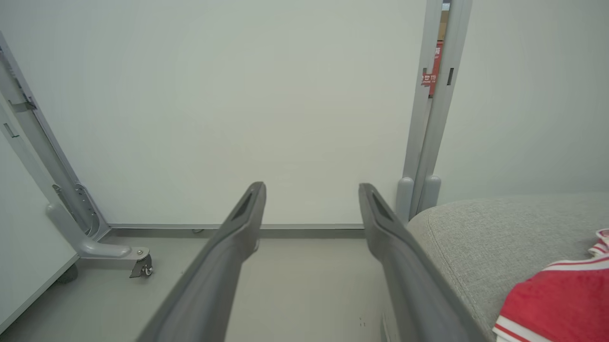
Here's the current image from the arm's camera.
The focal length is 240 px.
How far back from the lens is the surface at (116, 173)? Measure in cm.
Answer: It's 67.1 cm away.
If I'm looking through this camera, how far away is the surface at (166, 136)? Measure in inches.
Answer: Close to 23.8 in.
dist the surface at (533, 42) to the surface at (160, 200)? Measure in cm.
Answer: approx 100.6 cm
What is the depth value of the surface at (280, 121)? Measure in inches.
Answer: 22.2 in.
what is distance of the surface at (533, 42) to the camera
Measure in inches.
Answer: The camera is 17.8 in from the surface at (533, 42).
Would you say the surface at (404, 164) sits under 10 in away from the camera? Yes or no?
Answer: No.
